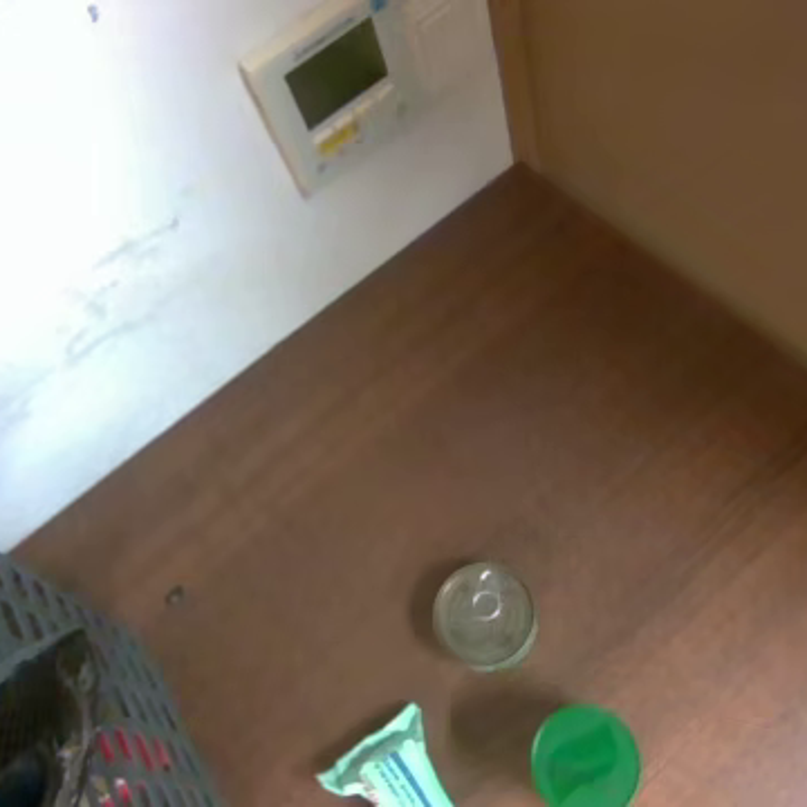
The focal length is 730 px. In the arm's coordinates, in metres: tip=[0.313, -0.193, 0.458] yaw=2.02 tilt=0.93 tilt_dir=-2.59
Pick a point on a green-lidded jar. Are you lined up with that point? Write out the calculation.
Green-lidded jar: pixel (583, 749)
Where the gripper would land if lowered straight down: (571, 765)
Gap right in the image ≈ 0.008 m
Gap up in the image ≈ 0.008 m
Image right, in the arm's axes = (cos(yaw), sin(yaw)) = (cos(2.02), sin(2.02)) = (-0.434, 0.901)
Image up, in the arm's axes = (-sin(yaw), cos(yaw)) = (-0.901, -0.434)
Move = gap right × image right + gap up × image up = 0.008 × (-0.434, 0.901) + 0.008 × (-0.901, -0.434) = (-0.011, 0.004) m
Goal = tip + move = (0.313, -0.193) + (-0.011, 0.004) = (0.302, -0.189) m
Distance to move = √((-0.011)² + 0.004²) = 0.012 m
Lined up (within 0.02 m)? 0.012 < 0.02, so yes
